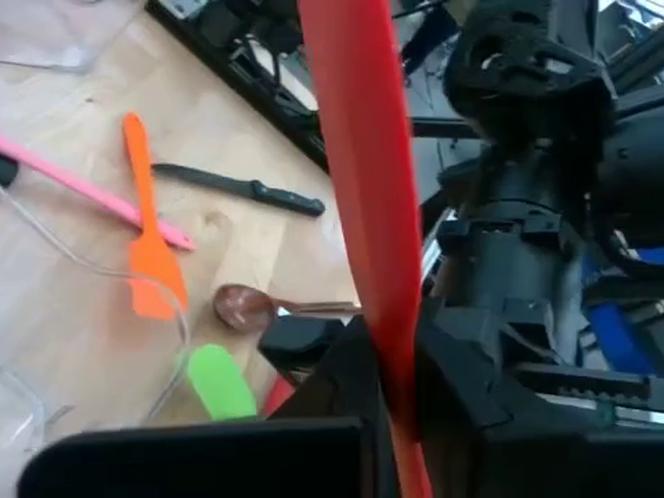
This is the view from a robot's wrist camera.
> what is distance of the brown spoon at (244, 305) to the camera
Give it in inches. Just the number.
12.7
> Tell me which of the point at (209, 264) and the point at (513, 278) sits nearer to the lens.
point at (513, 278)
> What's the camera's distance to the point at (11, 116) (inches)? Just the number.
11.3
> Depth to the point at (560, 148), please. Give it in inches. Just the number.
7.6
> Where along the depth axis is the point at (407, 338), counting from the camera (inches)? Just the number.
3.3
